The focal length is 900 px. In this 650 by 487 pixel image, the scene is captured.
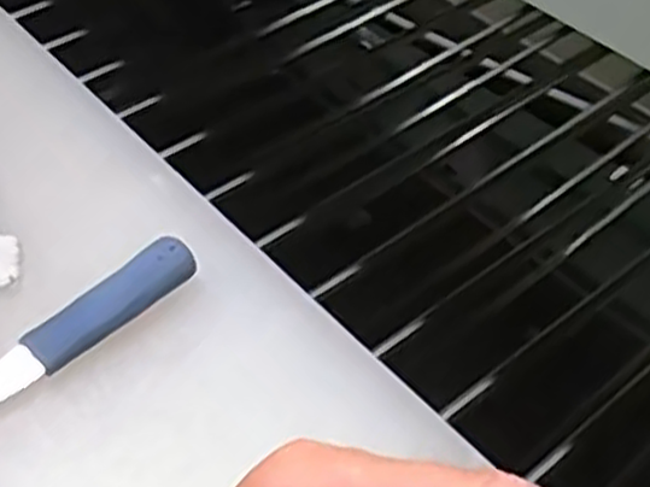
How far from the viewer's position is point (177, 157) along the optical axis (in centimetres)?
74.1

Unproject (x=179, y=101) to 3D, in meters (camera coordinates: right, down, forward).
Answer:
(-0.126, -0.122, 0.773)

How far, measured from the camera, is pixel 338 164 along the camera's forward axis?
2.424 ft

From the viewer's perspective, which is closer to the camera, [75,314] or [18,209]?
[75,314]

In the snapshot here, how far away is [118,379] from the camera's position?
52.6 cm

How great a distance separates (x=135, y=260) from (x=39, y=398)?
100mm

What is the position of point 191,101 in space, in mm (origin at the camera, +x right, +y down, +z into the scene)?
(-115, -122, 771)

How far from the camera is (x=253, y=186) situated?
0.721 metres

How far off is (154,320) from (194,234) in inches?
2.51

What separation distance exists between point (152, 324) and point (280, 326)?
7.8 cm

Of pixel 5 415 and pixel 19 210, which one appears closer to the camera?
pixel 5 415

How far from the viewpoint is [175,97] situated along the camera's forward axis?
778 millimetres

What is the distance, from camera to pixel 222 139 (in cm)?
75.2

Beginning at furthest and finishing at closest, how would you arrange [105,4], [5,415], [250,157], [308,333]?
1. [105,4]
2. [250,157]
3. [308,333]
4. [5,415]

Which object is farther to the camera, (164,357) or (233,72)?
(233,72)

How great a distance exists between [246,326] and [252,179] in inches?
7.97

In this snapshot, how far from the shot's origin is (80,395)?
20.34 inches

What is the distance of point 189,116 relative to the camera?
76.5cm

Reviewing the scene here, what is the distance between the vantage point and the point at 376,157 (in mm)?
744

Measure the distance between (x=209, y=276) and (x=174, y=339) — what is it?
48 mm

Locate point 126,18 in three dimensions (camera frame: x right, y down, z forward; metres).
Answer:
(-0.189, -0.214, 0.849)

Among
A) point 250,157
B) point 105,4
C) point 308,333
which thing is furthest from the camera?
point 105,4
